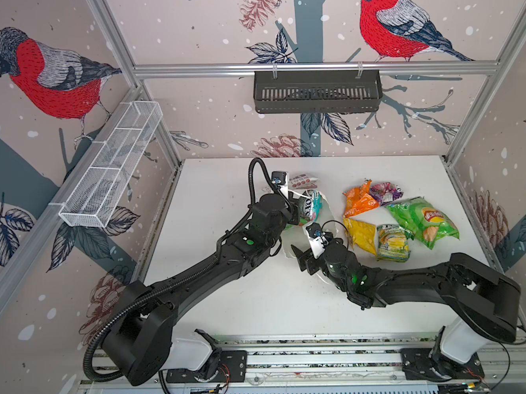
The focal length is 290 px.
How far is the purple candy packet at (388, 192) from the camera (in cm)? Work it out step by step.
Opposite edges: (372, 192), (403, 192)
Real size: about 10.7 cm
Size in the image = 403 - 372 = 31 px
Distance = focal length * real size / size in the image = 290 * 10.7 / 31 = 100.1 cm
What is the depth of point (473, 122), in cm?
110.0
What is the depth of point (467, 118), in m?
1.099
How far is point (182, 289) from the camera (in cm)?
46.8
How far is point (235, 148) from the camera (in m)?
1.229
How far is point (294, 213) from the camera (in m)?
0.729
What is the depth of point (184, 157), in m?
1.250
